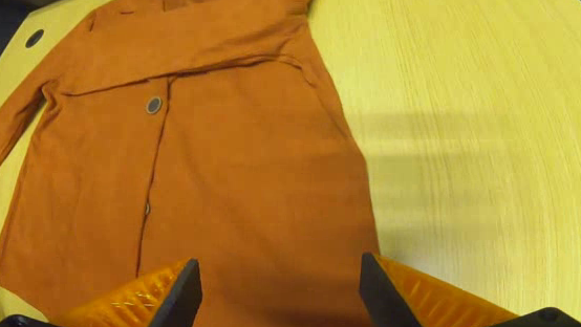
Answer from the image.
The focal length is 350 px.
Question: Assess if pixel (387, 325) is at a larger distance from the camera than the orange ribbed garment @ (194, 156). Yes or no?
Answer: No.

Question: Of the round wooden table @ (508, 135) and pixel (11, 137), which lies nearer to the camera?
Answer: round wooden table @ (508, 135)

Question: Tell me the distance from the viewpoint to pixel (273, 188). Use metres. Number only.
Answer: 0.297

